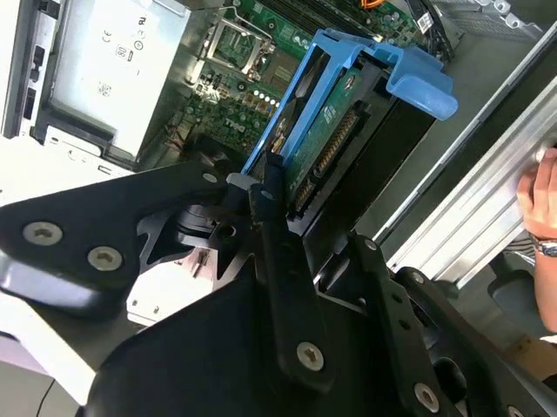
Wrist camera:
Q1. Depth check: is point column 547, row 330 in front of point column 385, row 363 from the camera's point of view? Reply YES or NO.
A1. NO

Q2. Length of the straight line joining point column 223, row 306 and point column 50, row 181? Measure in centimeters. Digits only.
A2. 52.7

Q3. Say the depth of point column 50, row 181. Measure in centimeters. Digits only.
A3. 49.3

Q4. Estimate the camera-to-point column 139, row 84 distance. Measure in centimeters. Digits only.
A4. 27.2

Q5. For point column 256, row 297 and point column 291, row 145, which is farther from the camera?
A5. point column 291, row 145

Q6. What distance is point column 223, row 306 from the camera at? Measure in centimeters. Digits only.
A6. 7.5

